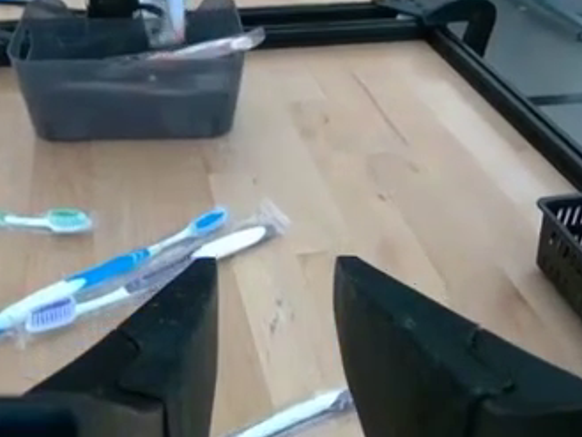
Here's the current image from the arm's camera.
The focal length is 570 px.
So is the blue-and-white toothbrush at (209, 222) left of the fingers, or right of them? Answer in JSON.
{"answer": "left"}
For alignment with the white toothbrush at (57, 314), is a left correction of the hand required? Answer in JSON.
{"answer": true}
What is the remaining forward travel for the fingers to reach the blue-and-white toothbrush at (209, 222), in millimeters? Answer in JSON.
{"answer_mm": 290}
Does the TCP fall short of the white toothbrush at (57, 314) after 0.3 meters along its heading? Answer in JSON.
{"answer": false}
